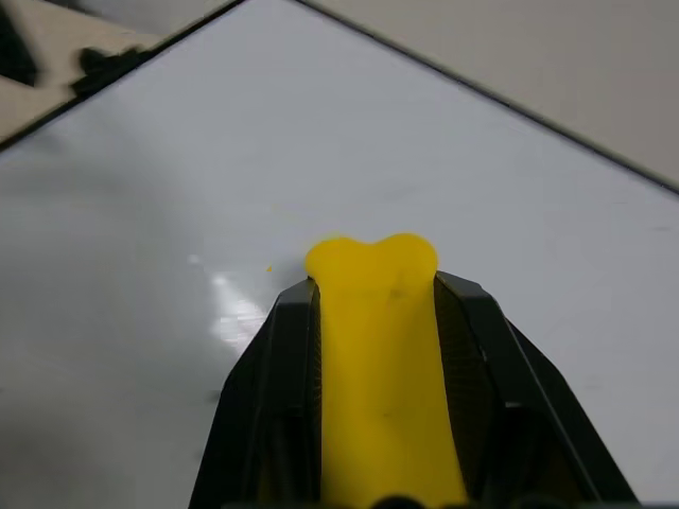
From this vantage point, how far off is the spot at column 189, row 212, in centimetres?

13.4 cm

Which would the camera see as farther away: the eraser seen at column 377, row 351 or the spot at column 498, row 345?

the eraser seen at column 377, row 351

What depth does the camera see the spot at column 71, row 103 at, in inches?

5.9 in

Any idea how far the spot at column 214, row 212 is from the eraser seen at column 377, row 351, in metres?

0.073 m

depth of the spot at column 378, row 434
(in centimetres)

8.5 cm

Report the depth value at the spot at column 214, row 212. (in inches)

5.3 in

